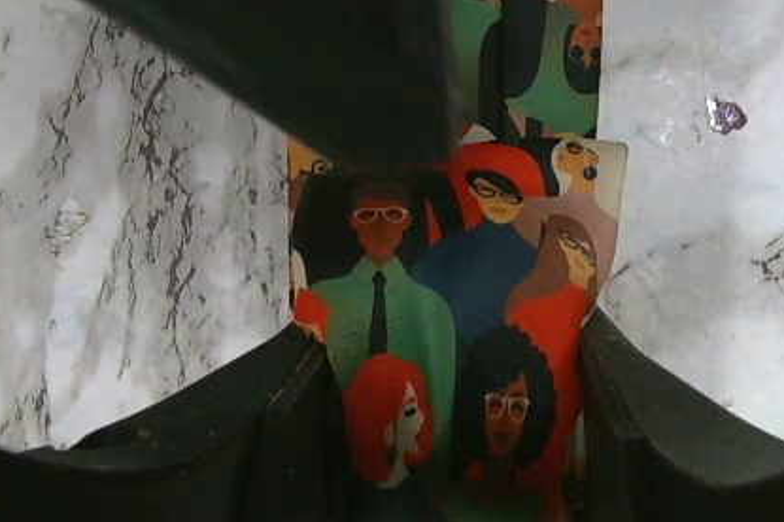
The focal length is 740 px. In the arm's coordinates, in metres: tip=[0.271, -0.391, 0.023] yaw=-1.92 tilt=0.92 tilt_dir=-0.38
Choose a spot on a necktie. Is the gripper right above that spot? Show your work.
Necktie: pixel (376, 339)
Where the gripper would land: (466, 310)
Offset right in the picture ≈ -0.013 m
Offset up in the picture ≈ 0.000 m
Picture right, in the arm's axes = (cos(yaw), sin(yaw)) = (cos(-1.92), sin(-1.92)) = (-0.342, -0.940)
Picture up, in the arm's axes = (-sin(yaw), cos(yaw)) = (0.940, -0.342)
Move = offset right · picture right + offset up · picture up = -0.013 · (-0.342, -0.940) + 0.000 · (0.940, -0.342) = (0.004, 0.012) m
New position = tip + move = (0.271, -0.391) + (0.004, 0.012) = (0.275, -0.379) m
Length of the move = √(0.004² + 0.012²) = 0.013 m
Lined up (within 0.02 m)? 0.013 < 0.02, so yes
